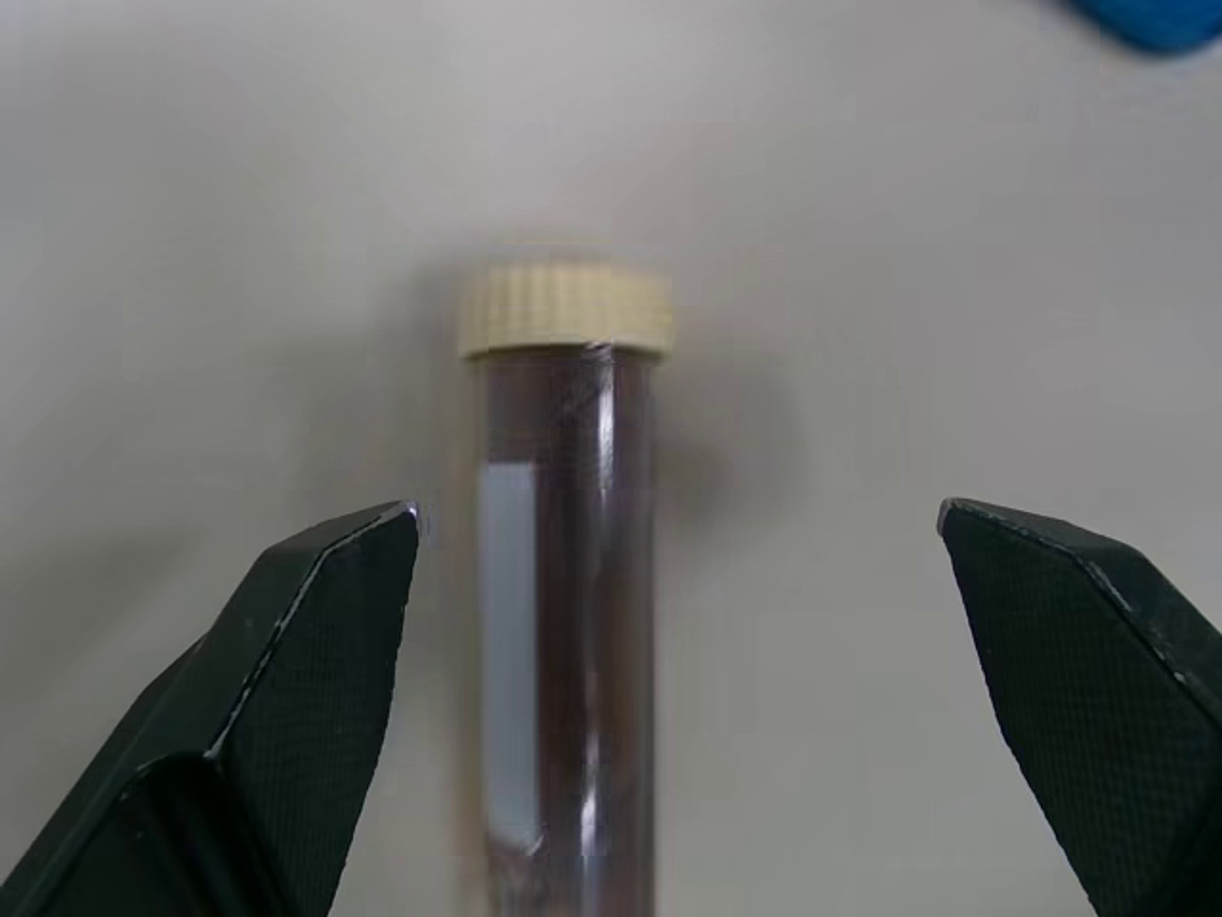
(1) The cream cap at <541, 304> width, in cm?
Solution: 1.3 centimeters
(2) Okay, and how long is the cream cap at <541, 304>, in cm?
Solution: 3.4 centimeters
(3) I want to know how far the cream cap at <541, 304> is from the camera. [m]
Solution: 0.114 meters
